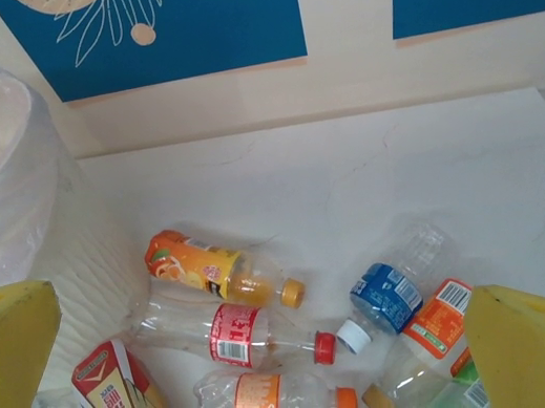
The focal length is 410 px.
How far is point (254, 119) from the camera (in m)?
0.71
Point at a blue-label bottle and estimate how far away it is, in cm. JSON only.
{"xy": [389, 291], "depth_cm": 41.4}
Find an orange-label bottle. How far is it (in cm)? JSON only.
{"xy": [196, 266], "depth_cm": 49.6}
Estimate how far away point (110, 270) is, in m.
0.45
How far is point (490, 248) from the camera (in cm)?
48.3
